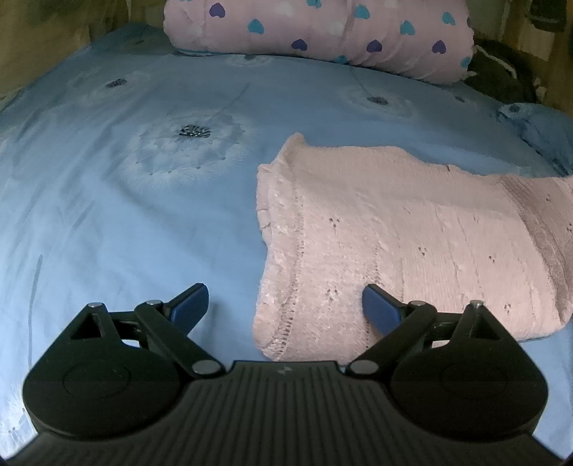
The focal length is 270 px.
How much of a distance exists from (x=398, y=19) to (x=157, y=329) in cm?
73.3

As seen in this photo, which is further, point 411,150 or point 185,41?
point 185,41

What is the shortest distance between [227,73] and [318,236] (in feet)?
1.588

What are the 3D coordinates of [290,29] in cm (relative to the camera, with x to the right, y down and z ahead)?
(1.0, -47.2, 52.2)

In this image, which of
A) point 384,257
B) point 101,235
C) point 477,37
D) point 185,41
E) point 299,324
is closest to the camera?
point 299,324

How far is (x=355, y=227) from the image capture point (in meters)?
0.185

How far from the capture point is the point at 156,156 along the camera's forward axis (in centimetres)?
28.4

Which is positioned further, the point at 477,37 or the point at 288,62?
the point at 477,37

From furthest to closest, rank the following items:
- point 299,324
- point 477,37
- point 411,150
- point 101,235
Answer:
1. point 477,37
2. point 411,150
3. point 101,235
4. point 299,324

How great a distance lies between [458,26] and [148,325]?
832mm

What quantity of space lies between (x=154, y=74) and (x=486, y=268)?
0.704 metres

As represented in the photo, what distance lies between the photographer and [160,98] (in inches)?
15.83

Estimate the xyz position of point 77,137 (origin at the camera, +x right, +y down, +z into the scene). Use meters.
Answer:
(-0.334, -0.139, 0.314)

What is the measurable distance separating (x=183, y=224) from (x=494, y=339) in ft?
0.744

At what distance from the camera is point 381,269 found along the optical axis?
6.72 inches

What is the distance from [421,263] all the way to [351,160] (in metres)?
0.139

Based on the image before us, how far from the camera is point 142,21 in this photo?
2.974ft

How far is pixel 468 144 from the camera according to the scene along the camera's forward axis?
39.2cm

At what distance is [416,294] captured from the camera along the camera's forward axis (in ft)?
0.535

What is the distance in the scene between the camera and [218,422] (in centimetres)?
4.2

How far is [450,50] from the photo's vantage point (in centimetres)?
49.5

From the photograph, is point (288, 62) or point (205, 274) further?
point (288, 62)

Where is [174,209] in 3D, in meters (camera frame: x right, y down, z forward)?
(-0.102, -0.015, 0.231)
